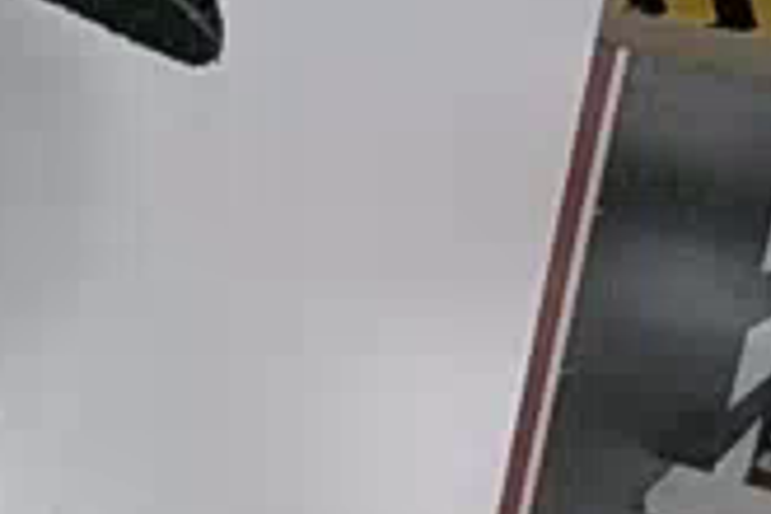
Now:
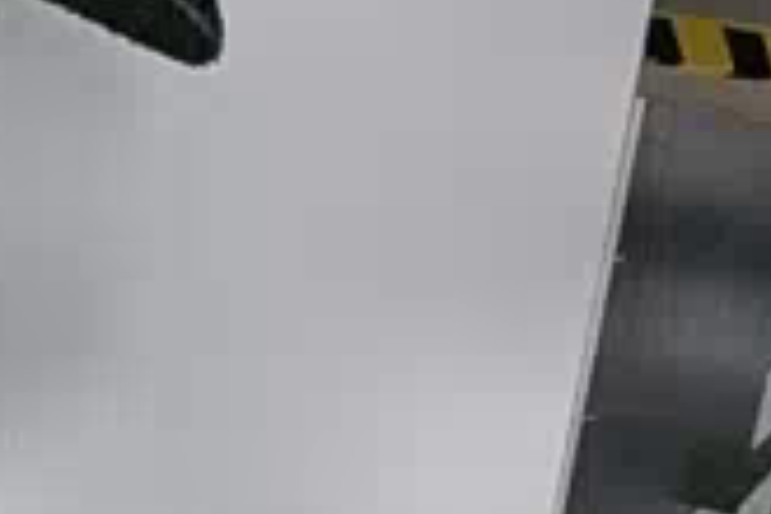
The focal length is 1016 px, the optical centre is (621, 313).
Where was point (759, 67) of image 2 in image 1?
[741, 17]
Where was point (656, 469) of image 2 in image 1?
[635, 427]
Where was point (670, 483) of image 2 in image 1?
[648, 440]
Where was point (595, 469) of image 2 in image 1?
[572, 422]
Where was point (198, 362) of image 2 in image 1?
[140, 229]
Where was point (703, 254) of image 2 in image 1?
[684, 210]
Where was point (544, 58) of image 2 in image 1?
out of view
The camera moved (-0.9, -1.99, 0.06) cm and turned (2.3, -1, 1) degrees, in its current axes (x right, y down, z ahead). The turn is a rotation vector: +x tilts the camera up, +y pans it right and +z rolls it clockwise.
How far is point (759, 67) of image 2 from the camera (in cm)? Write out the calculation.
Match in image 1: (741, 17)
Lens distortion: small
Without the rotation = (741, 17) rotated by (-2.3, 1, -1) degrees = (753, 58)
Disparity in y = 58 - 67 = -9 px, too small to triangulate
Estimated depth ~ 201.1 cm
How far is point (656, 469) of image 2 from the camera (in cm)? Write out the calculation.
Match in image 1: (635, 427)
Lens distortion: small
Without the rotation = (635, 427) rotated by (-2.3, 1, -1) degrees = (655, 468)
Disparity in x = 655 - 656 = -1 px, too small to triangulate
Estimated depth ~ 431.5 cm
